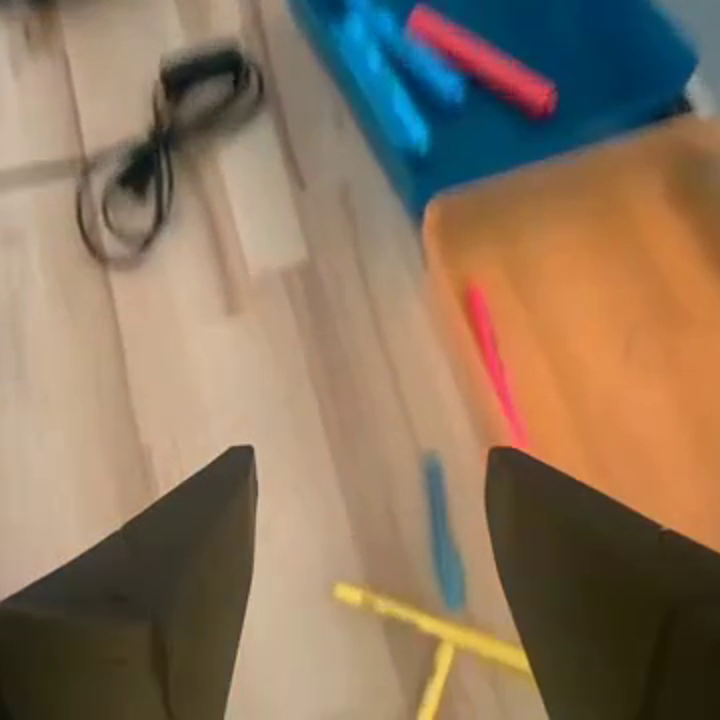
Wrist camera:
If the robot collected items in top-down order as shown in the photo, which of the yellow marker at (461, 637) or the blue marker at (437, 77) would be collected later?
the yellow marker
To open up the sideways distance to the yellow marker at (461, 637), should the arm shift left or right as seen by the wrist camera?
left
